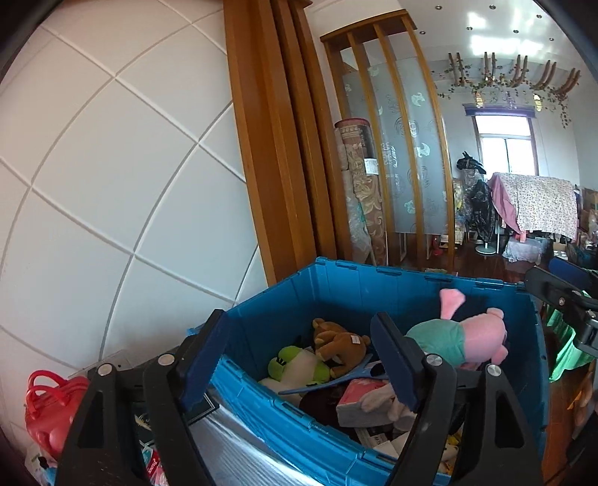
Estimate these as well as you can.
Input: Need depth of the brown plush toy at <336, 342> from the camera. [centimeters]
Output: about 47.2 centimeters
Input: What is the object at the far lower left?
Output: A shiny red object with a loop on top
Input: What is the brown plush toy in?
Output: A blue plastic crate
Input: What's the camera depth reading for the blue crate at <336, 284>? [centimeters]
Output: about 59.0 centimeters
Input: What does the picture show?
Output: A blue crate of soft toys and other items sits in a cluttered room beside a white panelled wall, with black gripper arms in front and a window in the background.
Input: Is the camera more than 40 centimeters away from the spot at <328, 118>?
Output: yes
